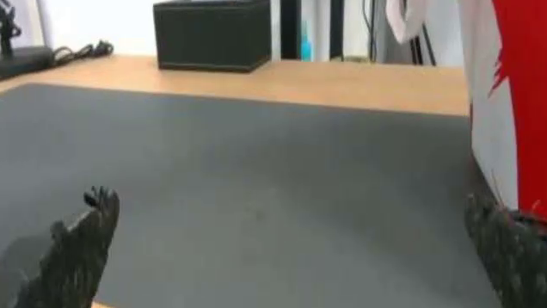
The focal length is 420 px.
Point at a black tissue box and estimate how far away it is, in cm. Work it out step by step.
Position in the image: (203, 35)
Edge pixels: (156, 37), (270, 33)
Size in pixels = sqrt((270 - 156)**2 + (37 - 33)**2) = 114 px
Actual size ~ 22.5 cm
Depth = focal length * actual size / size in pixels = 420 * 22.5 / 114 = 82.9 cm
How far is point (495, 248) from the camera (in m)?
0.110
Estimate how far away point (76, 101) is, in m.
0.685
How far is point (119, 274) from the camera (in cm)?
33.1
